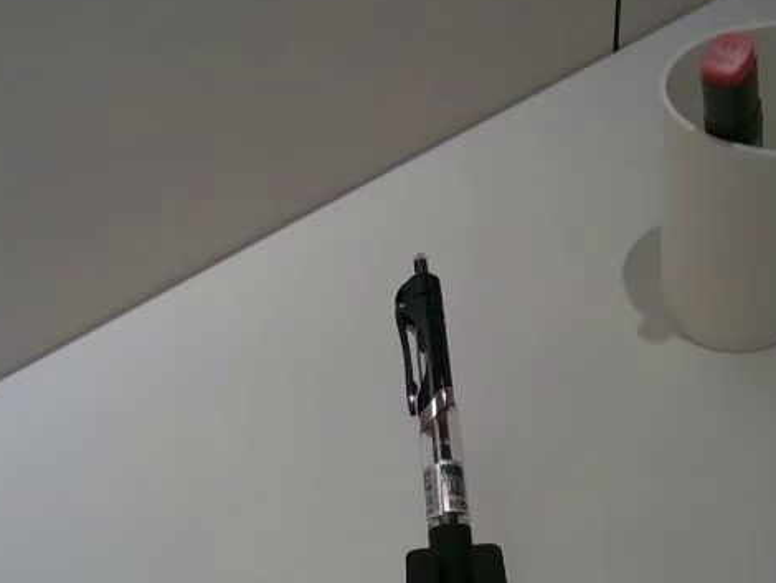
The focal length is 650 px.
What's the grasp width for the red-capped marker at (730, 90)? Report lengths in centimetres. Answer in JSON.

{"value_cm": 1.6}

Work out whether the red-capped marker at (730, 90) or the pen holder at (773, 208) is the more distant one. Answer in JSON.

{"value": "pen holder"}

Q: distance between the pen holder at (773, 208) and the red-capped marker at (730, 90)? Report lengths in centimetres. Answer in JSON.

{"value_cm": 5.0}

